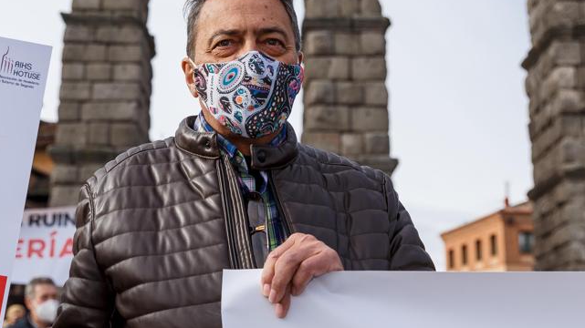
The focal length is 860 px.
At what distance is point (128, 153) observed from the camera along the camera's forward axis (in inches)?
91.3

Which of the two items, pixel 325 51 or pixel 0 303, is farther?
pixel 325 51

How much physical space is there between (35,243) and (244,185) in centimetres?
887

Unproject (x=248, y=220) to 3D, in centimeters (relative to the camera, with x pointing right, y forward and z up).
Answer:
(-11, 217, -14)

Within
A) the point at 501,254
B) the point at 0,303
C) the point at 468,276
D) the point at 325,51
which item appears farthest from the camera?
the point at 501,254

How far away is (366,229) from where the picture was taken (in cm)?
227

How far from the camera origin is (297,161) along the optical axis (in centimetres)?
232

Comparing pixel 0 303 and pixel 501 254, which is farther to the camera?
pixel 501 254

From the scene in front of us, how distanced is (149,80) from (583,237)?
721cm

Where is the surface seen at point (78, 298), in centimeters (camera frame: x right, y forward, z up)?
(-54, 215, -34)

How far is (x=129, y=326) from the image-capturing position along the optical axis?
6.88ft

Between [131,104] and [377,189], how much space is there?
36.2 ft

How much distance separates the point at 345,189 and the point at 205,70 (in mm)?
493

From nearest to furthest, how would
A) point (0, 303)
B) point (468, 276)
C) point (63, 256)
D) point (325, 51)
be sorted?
point (0, 303) → point (468, 276) → point (63, 256) → point (325, 51)

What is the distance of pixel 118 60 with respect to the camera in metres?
13.2

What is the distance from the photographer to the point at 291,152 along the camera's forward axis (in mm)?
2279

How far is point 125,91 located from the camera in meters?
13.1

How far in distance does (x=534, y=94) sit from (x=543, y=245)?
259cm

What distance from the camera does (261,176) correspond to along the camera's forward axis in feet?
7.50

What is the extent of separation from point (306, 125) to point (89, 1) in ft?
13.0

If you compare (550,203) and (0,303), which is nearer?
(0,303)

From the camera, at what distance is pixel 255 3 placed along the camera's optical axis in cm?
226

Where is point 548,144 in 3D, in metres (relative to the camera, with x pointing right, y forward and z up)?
(4.14, 14.50, 0.33)
